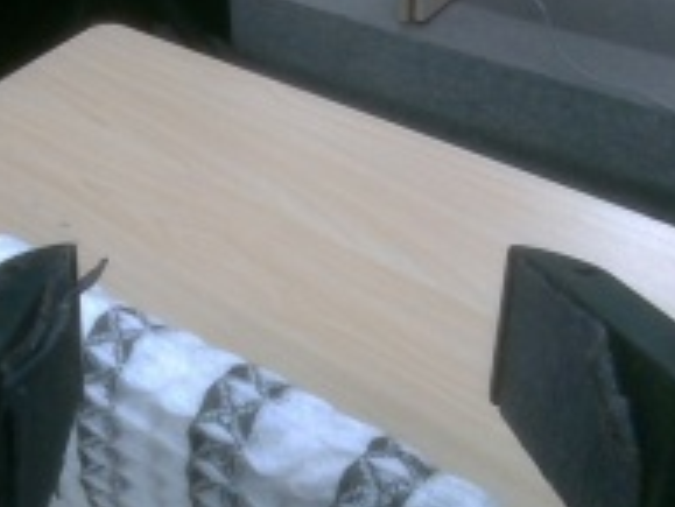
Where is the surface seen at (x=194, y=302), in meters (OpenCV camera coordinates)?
(-0.083, 0.028, 0.429)

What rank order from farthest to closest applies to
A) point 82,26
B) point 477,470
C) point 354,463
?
point 82,26, point 477,470, point 354,463

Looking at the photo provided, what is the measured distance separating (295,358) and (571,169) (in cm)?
114.0

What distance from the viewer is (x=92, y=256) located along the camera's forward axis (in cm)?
45.4

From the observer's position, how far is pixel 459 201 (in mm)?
486

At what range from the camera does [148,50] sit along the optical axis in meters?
0.616

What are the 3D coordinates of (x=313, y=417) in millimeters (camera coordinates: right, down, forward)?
(-5, 33, 153)

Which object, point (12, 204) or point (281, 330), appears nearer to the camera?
point (281, 330)

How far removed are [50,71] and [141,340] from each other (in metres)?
0.503

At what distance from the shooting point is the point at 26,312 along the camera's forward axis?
0.249ft

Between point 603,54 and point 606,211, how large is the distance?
1.312 metres

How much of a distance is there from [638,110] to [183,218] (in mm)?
1274

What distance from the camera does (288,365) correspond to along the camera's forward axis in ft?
1.310

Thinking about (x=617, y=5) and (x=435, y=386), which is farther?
(x=617, y=5)

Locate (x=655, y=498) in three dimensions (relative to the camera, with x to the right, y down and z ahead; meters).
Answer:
(0.029, 0.023, 0.076)

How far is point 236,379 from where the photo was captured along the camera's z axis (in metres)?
0.159

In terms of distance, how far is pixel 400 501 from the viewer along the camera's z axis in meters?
0.141

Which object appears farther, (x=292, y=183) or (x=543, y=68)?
(x=543, y=68)

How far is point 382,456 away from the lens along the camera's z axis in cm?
14.7

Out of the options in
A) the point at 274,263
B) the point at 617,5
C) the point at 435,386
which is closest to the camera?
the point at 435,386

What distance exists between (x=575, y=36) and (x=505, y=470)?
1534 mm

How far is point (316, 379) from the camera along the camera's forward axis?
394mm
